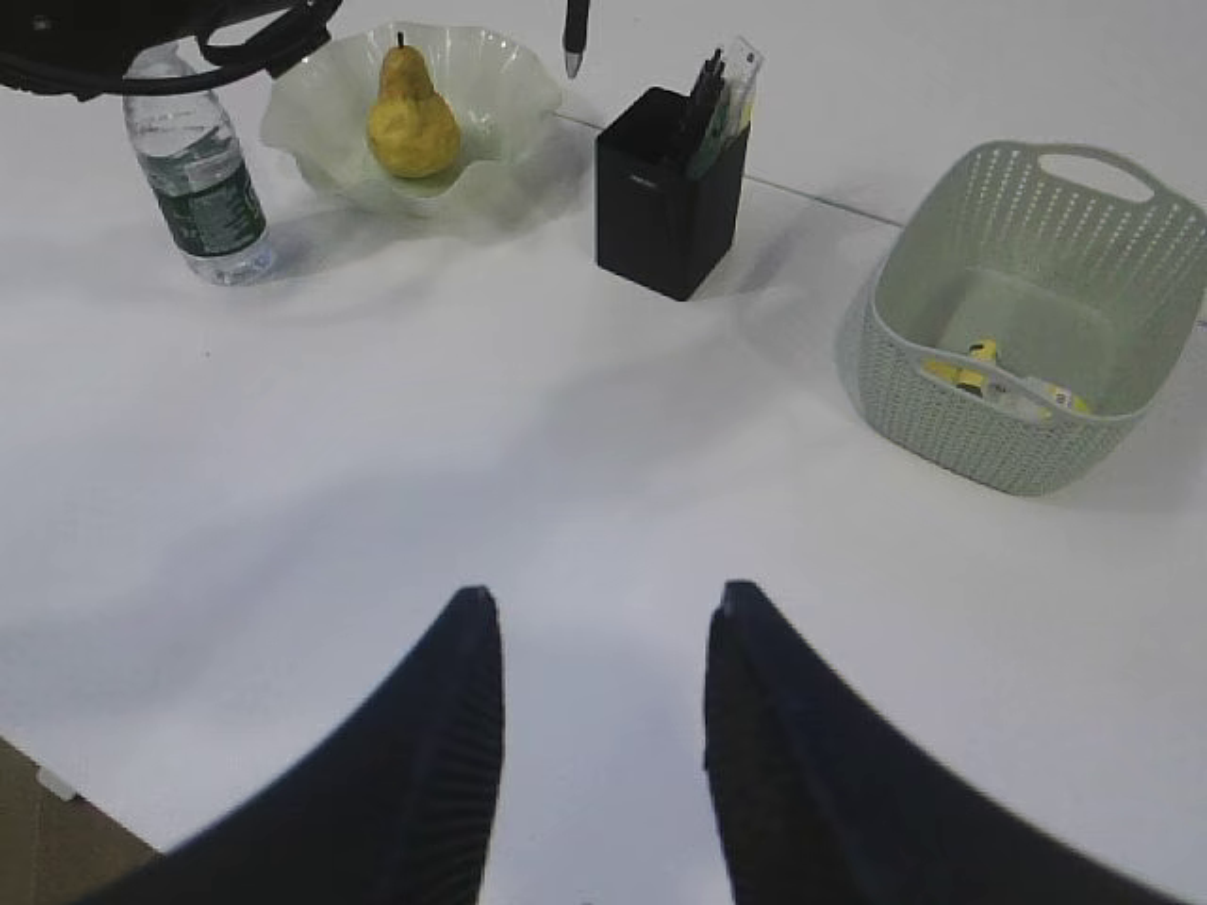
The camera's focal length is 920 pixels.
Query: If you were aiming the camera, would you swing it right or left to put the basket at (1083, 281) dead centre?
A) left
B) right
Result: B)
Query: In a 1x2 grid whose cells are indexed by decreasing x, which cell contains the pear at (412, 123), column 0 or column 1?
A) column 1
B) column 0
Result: A)
